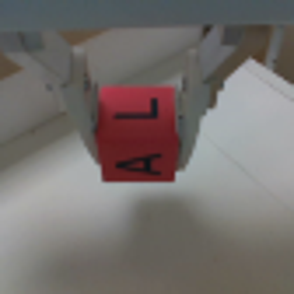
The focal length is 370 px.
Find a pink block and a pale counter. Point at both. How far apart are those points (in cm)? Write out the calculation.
Pink block: at (138, 134), depth ≈ 17.0 cm
Pale counter: at (148, 236), depth ≈ 22.4 cm
Offset in the image plane ≈ 6.0 cm
Depth offset = 22.4 - 17.0 = 5.4 cm
Total distance = √(offset in the image plane² + depth offset²) = √(6.0² + 5.4²) = 8.1 cm
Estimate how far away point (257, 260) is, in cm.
21.0
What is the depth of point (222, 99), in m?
0.29
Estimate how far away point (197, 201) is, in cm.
23.7
